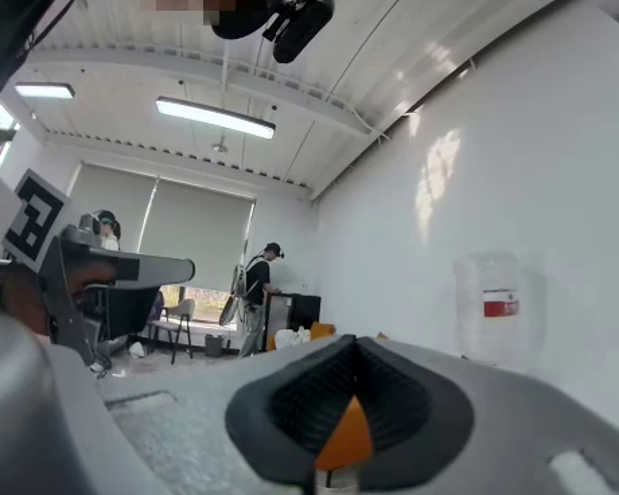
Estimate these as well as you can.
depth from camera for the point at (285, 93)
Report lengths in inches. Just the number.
64.5
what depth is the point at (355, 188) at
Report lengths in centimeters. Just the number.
235.8
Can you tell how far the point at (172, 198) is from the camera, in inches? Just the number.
127.2
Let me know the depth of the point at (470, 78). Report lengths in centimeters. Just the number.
89.4
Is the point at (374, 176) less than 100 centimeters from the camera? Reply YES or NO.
NO
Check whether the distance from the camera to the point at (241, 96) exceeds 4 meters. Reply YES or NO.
NO
